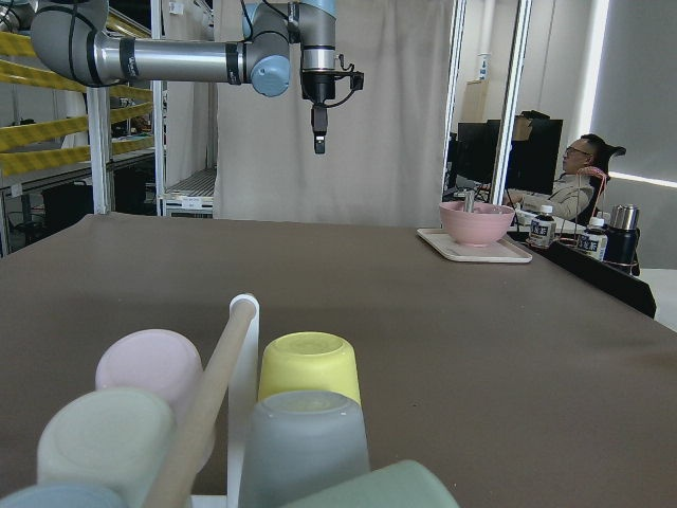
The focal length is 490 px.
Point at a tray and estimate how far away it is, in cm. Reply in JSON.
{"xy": [501, 251], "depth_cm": 123.5}
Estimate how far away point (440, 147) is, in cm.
200.8
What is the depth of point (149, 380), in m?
0.280
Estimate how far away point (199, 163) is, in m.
2.582
